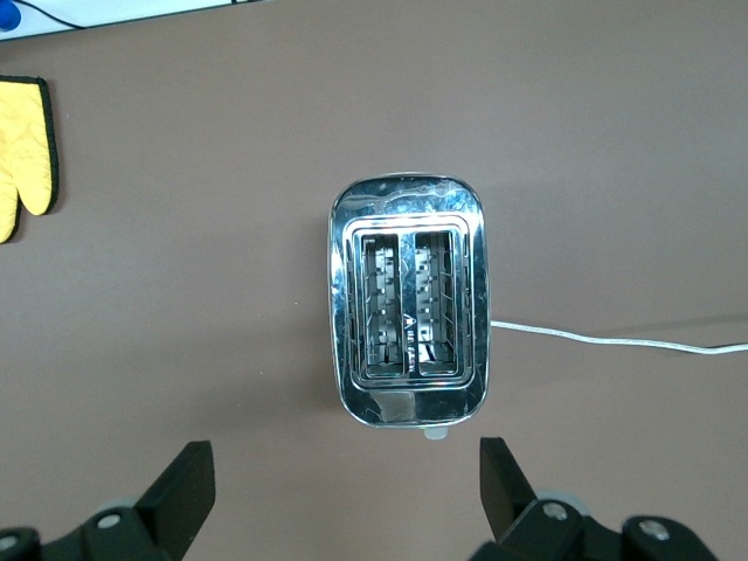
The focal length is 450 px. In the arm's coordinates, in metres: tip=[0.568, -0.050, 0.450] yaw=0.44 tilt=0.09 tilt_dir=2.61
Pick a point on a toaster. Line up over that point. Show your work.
Toaster: pixel (409, 317)
Where the gripper would land: (377, 328)
Offset right in the image ≈ 0.031 m
Offset up in the image ≈ 0.013 m
Image right, in the arm's axes = (cos(yaw), sin(yaw)) = (cos(0.44), sin(0.44)) = (0.905, 0.426)
Image up, in the arm's axes = (-sin(yaw), cos(yaw)) = (-0.426, 0.905)
Move = offset right × image right + offset up × image up = 0.031 × (0.905, 0.426) + 0.013 × (-0.426, 0.905) = (0.023, 0.025) m
New position = tip + move = (0.568, -0.050) + (0.023, 0.025) = (0.591, -0.025) m
Distance to move = √(0.023² + 0.025²) = 0.034 m
Lined up before the move (within 0.02 m)? 0.034 ≥ 0.02, so no
